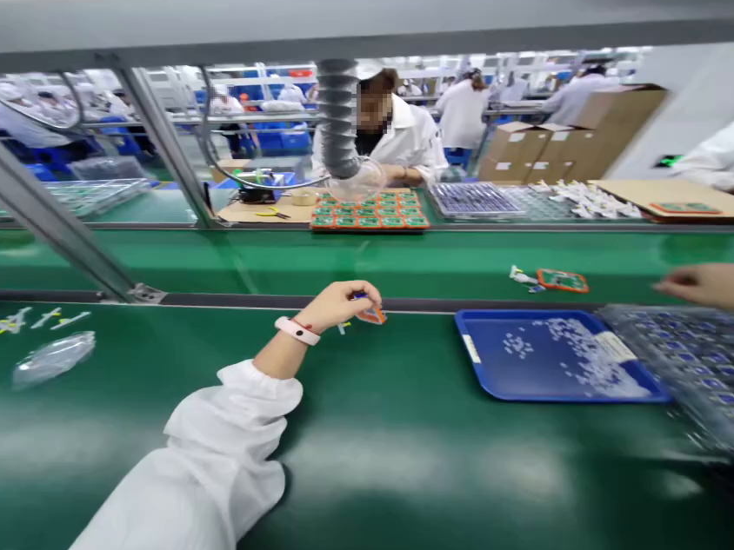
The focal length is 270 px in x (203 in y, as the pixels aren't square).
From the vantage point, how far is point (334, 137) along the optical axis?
0.521 meters

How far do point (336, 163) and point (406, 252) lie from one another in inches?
21.63

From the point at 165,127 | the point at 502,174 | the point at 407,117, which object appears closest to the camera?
the point at 165,127

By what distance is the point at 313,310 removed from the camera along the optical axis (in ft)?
1.071

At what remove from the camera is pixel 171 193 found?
1.024 m

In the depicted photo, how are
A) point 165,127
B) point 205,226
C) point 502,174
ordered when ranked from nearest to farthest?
point 165,127, point 205,226, point 502,174

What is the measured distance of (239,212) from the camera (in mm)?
810

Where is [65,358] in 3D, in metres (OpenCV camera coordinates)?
(-0.482, 0.177, 0.404)

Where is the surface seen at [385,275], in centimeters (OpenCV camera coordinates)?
(6.5, -0.2, 105.5)

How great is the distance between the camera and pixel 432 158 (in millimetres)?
1011

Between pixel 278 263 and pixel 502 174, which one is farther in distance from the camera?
pixel 502 174

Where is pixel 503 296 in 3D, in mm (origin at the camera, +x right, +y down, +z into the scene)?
(582, 116, 1245)

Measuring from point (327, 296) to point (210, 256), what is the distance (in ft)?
2.371

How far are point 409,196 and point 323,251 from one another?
371 millimetres

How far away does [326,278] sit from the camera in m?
1.058

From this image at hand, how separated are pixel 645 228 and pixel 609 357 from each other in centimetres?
71.8

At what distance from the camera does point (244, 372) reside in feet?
0.953

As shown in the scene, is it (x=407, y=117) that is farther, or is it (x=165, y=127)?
(x=407, y=117)

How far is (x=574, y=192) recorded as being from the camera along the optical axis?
0.968 meters

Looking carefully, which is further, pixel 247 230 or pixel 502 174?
pixel 502 174

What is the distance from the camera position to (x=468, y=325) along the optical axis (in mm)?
462

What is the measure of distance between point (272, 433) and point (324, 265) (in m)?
0.740

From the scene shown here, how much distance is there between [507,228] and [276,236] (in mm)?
696
